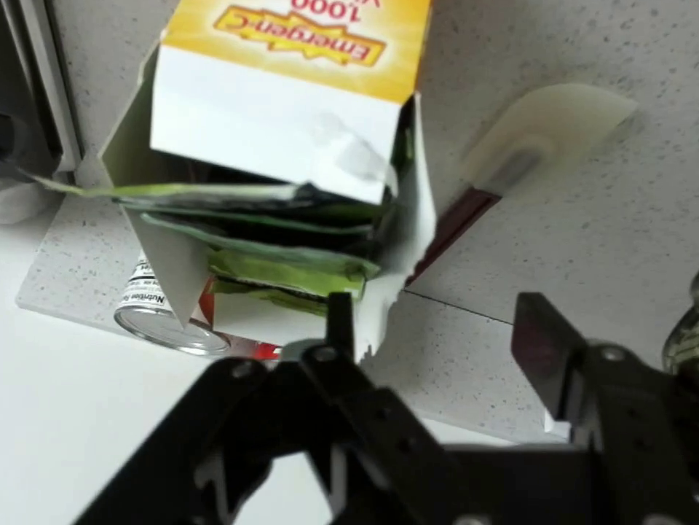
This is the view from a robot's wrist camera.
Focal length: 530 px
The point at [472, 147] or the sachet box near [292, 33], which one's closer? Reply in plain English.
Pretty sure it's the sachet box near [292, 33].
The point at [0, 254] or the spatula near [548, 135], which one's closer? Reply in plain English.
Pretty sure it's the spatula near [548, 135].
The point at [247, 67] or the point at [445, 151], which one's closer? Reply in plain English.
Pretty sure it's the point at [247, 67].
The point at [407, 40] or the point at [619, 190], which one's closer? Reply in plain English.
Pretty sure it's the point at [407, 40].
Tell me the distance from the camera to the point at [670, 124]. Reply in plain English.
Roughly 10.2 inches from the viewpoint.
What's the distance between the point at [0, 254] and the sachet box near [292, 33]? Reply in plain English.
I'd say 14.0 inches.
